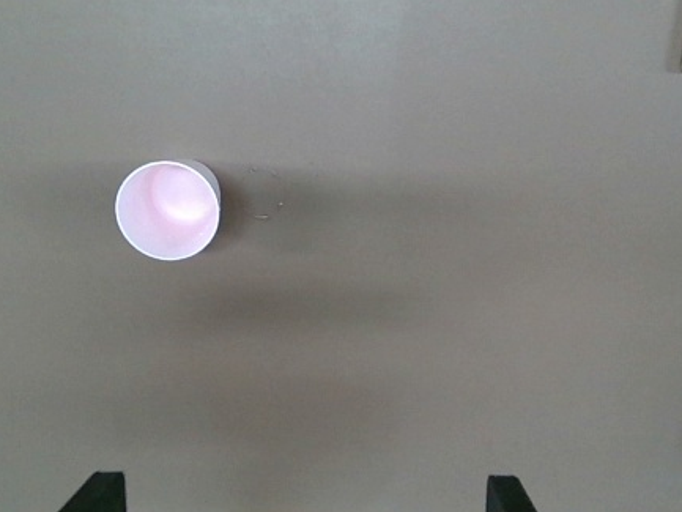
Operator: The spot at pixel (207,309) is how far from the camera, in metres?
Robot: 0.570
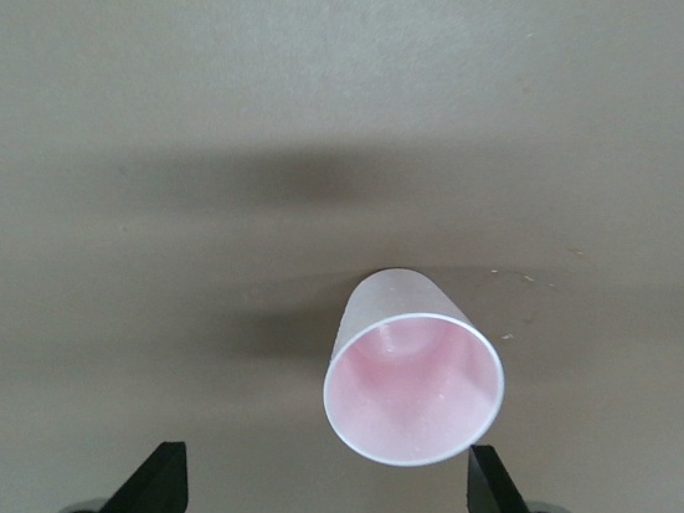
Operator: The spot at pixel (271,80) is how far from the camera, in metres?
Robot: 0.238
